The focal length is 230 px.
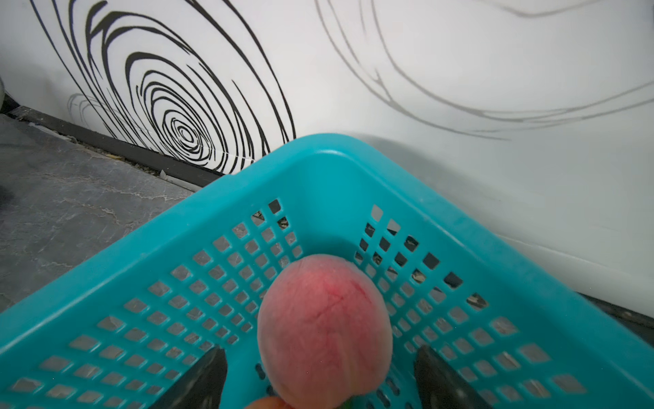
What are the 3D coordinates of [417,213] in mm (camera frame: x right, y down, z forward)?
(42, 4, 98)

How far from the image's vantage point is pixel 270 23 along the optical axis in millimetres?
155

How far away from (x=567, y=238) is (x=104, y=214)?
422 millimetres

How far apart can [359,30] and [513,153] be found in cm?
12.4

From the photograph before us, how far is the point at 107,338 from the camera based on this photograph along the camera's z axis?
10.0 cm

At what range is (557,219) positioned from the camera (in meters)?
0.164

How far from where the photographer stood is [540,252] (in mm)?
183

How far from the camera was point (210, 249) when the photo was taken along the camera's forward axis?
0.370 ft

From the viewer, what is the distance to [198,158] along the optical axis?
0.966 ft

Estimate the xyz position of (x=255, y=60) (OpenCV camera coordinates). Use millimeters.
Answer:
(-50, -105, 179)

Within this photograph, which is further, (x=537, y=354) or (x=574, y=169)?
(x=574, y=169)

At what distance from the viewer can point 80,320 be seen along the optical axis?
0.091 m

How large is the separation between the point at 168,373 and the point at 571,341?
7.39 inches

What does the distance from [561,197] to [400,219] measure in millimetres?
135

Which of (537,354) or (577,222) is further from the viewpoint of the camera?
(577,222)

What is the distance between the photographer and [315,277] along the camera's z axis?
11.1 cm

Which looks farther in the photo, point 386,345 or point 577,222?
point 577,222

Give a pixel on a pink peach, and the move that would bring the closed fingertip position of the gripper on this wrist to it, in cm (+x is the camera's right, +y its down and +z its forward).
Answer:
(324, 329), offset (0.1, 0.1, 0.6)
